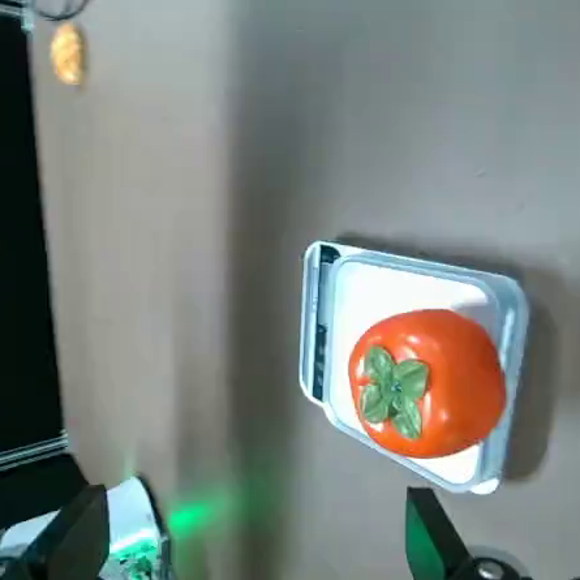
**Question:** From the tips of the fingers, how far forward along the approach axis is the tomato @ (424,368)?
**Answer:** 9.5 cm

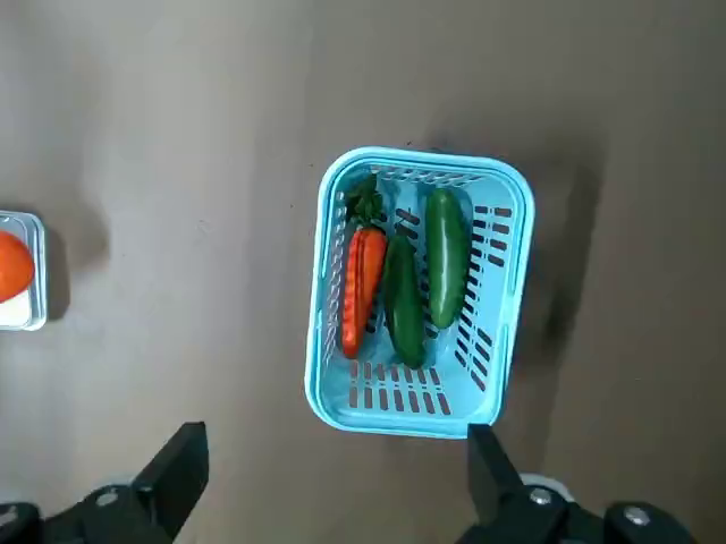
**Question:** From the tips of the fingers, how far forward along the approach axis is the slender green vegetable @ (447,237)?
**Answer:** 37.2 cm

